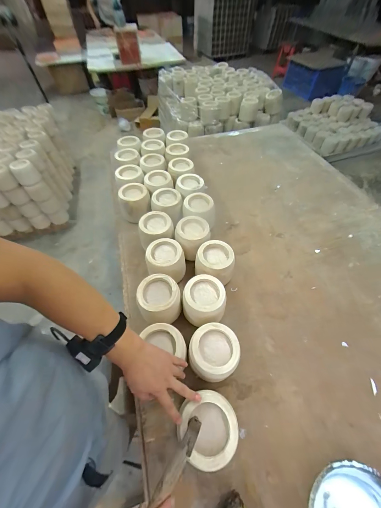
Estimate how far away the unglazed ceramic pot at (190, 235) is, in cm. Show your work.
Endpoints: (192, 215), (192, 261)
Actual span ≈ 18.0 cm
Span in pixels = 261 - 215 = 46 px
Focal length ≈ 200 px
Depth = focal length × actual span / span in pixels = 200 × 18.0 / 46 = 78.3 cm
